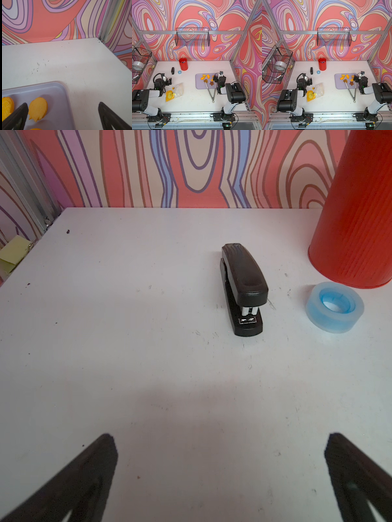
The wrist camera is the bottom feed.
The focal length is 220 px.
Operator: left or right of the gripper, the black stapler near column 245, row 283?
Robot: Confirmed: right.
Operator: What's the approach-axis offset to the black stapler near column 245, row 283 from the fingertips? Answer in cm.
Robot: Approx. 12 cm.
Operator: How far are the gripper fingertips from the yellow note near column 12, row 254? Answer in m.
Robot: 0.38 m in a straight line.
